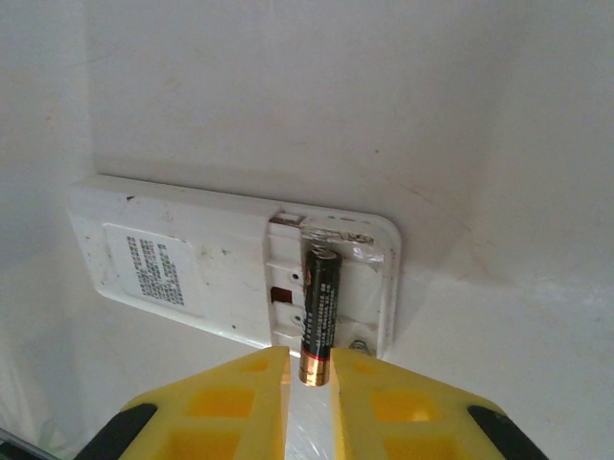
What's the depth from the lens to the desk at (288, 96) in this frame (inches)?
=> Maybe 4.2 inches.
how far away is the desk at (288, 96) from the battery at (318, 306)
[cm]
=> 6.1 centimeters or so.
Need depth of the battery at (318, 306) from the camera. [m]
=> Around 0.110 meters.
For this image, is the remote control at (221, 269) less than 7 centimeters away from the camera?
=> no
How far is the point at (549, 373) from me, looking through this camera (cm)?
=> The depth is 10.4 centimeters.
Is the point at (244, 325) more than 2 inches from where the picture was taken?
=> yes
